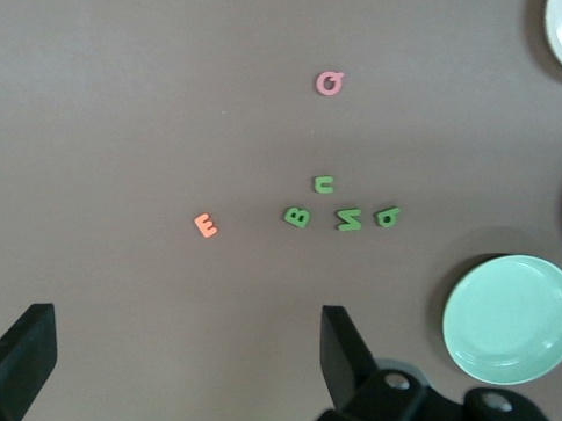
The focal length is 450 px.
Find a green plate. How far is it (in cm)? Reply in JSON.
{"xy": [512, 312], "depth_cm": 66.5}
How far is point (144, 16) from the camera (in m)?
0.606
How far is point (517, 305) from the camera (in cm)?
66.4
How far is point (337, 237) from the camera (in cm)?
65.1
